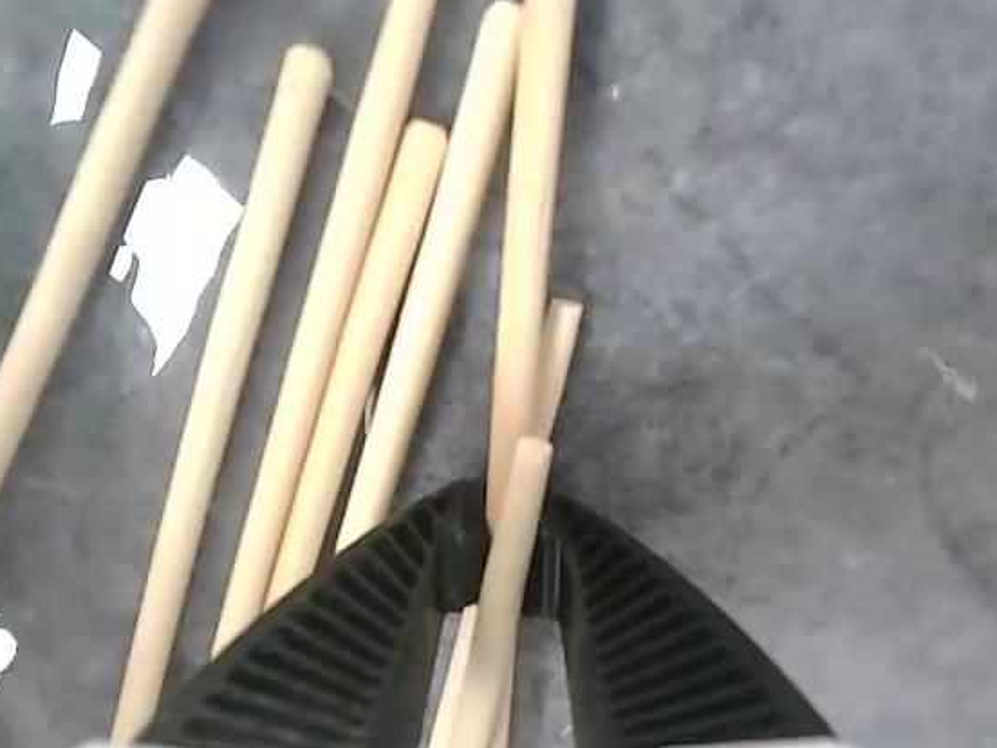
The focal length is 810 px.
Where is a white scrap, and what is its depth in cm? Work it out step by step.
Location: (179, 241)
Endpoints: (120, 243), (209, 282)
Size in pixels = √((209 − 120)² + (282 − 243)²) = 97 px
Physical size ≈ 1.2 cm
Depth = focal length × physical size / size in pixels = 810 × 1.2 / 97 = 10.0 cm
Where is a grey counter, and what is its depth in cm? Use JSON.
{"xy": [828, 304], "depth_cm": 10.5}
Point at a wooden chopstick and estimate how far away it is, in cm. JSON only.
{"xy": [503, 613], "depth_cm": 10.8}
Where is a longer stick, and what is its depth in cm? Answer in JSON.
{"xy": [544, 159], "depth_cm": 9.4}
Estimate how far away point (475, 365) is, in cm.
10.8
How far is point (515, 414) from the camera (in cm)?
10.6
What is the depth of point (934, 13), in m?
0.09
